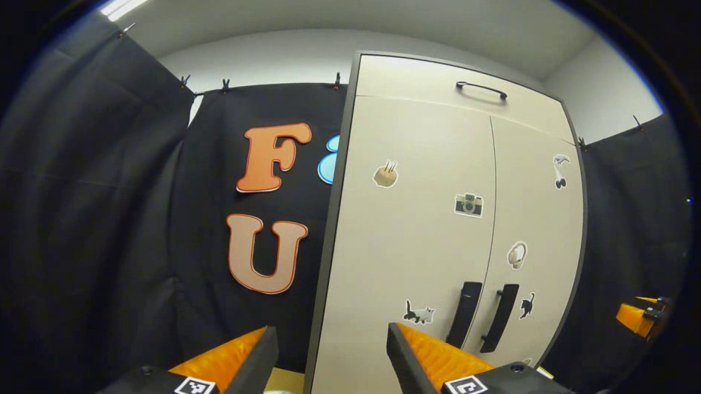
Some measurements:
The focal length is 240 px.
What is the depth value of the shoe cabinet at x=444, y=248? A rough figure will do. Answer in a sentence. The camera's distance to the shoe cabinet at x=444, y=248 comes out to 35 cm.
The spot at x=205, y=336 further away than the spot at x=342, y=207? (Y/N) Y
What's the depth of the spot at x=381, y=190 in this frame? A rough figure will do. Answer in a sentence. The camera sees the spot at x=381, y=190 at a depth of 39 cm.
